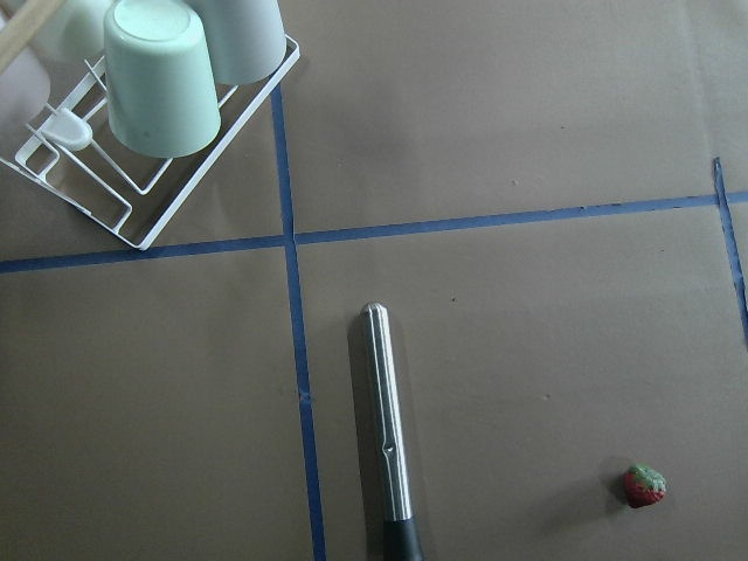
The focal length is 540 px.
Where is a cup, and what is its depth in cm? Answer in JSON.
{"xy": [161, 99], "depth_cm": 34.2}
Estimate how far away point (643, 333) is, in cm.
47.9
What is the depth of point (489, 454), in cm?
45.4
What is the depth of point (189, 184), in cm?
46.5
